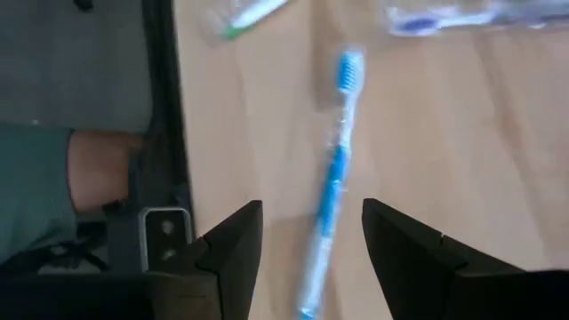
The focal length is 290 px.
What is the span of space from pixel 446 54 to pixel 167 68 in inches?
8.11

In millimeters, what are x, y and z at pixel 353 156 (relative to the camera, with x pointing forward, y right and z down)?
(193, 42, -2)

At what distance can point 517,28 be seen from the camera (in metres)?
0.182

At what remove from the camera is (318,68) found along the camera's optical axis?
206 mm

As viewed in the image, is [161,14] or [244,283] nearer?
[244,283]

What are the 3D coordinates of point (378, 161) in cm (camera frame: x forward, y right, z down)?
(18.9, 5.8, 0.1)

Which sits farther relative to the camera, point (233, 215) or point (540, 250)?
point (540, 250)

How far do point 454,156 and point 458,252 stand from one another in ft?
0.444

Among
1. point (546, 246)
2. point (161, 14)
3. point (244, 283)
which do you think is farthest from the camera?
point (161, 14)

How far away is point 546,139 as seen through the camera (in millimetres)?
172

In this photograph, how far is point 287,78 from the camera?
0.687ft

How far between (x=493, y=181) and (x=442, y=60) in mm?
84

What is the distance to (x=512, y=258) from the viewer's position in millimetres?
167

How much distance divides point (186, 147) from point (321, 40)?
128 mm

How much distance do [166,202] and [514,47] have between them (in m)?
0.248

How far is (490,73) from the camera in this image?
18.3cm

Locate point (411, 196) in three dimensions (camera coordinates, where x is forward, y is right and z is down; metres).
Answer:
(0.182, 0.077, 0.024)

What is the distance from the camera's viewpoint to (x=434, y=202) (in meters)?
0.179

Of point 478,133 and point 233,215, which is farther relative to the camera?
point 478,133

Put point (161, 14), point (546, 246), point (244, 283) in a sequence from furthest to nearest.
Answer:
point (161, 14), point (546, 246), point (244, 283)

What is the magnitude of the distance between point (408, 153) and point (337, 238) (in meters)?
0.072

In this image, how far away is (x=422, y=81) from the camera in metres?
0.190

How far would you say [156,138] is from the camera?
0.699ft
